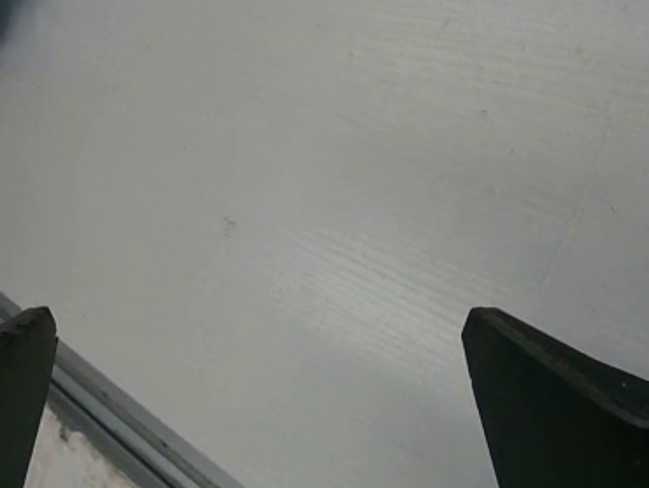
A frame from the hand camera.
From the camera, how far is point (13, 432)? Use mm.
The camera is 123 mm from point (13, 432).

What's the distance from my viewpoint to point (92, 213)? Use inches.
16.2 in, roughly.

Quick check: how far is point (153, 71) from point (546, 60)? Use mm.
Around 221 mm, point to point.

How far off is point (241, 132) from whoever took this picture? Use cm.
Maybe 34.2 cm.

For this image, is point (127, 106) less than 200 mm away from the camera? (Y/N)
N.

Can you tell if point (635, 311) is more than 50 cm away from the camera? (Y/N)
N.

